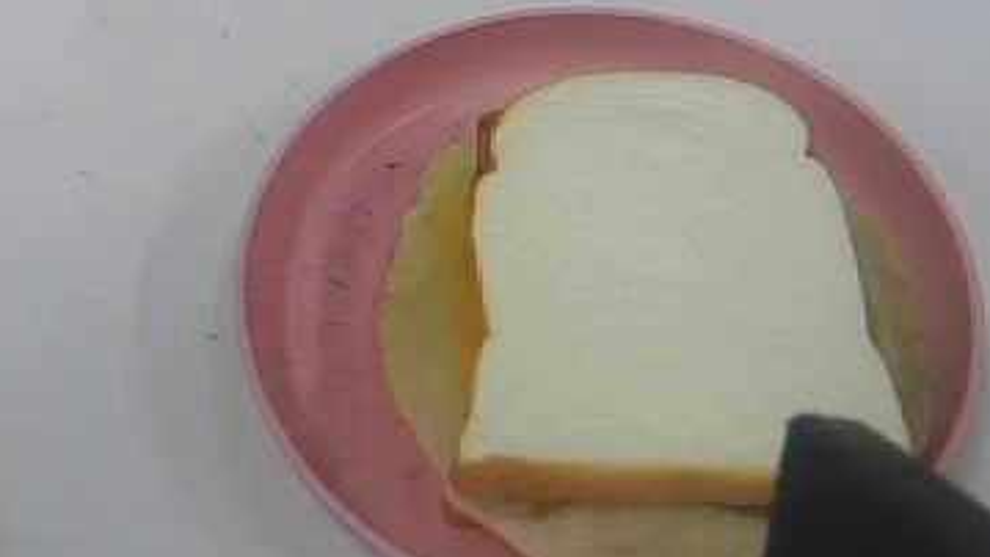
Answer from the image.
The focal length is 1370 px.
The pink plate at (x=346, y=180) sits 0.323 m from the gripper's fingertips.
